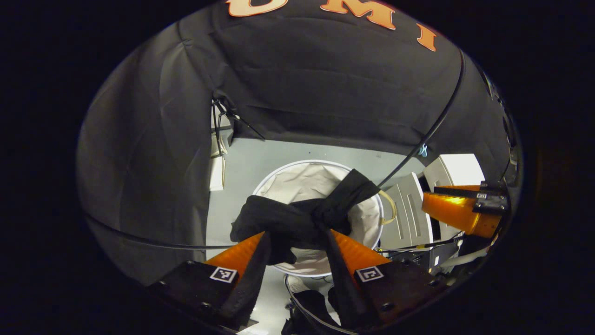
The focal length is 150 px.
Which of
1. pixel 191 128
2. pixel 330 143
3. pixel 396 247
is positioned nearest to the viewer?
pixel 396 247

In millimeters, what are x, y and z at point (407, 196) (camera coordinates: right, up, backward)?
(509, -144, -540)

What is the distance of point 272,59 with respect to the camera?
1.771 ft

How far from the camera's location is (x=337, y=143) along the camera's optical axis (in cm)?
116.5

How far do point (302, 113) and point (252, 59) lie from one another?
0.502 metres

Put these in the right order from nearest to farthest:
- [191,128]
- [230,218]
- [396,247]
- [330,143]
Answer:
[396,247]
[191,128]
[230,218]
[330,143]

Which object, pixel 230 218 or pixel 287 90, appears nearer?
pixel 287 90

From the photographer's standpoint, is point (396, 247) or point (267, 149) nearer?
point (396, 247)

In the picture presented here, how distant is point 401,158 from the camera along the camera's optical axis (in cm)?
122.9

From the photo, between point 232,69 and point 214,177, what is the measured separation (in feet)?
2.822

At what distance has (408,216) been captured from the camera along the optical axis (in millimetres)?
501

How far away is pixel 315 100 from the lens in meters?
0.790

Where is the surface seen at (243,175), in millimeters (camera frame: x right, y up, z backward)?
(-402, -51, -1061)

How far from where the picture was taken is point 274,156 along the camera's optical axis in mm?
1171

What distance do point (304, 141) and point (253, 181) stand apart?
0.536 m

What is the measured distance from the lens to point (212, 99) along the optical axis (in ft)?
2.455

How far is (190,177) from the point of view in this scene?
0.743m

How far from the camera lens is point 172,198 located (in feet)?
1.839

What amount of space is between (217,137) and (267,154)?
432mm

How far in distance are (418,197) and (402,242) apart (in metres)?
0.255

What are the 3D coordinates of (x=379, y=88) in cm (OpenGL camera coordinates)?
(45.4, 50.8, -62.0)

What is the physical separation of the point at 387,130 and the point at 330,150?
1.696ft

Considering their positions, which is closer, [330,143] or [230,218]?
[230,218]
